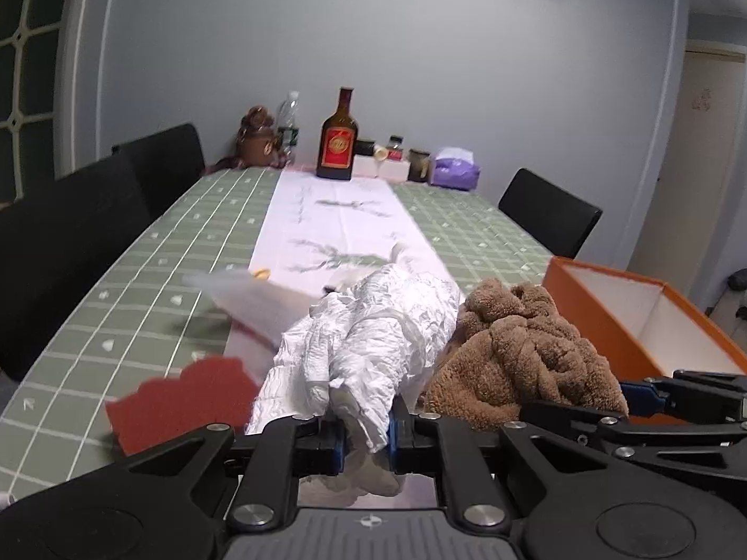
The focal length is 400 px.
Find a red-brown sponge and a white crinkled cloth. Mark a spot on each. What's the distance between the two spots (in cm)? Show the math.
Red-brown sponge: at (214, 391), depth ~ 26.8 cm
White crinkled cloth: at (369, 343), depth ~ 14.3 cm
Offset across the image ~ 12.3 cm
Depth offset = 26.8 - 14.3 = 12.5 cm
Straight-line distance = sqrt(offset across the image**2 + depth offset**2) = sqrt(12.3**2 + 12.5**2) = 17.5 cm
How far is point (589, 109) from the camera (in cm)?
113.9
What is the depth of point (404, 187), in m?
1.064
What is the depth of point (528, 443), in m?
0.085
